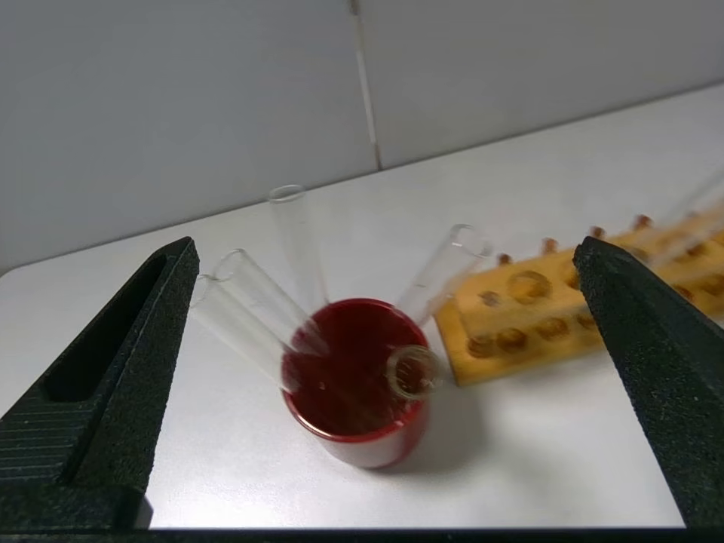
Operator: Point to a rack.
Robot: (565, 302)
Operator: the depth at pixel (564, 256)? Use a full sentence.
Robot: From the look of it, pixel (564, 256) is 11.0 inches from the camera.
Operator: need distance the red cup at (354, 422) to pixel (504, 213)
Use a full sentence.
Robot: The direct distance between the red cup at (354, 422) and pixel (504, 213) works out to 8.6 inches.
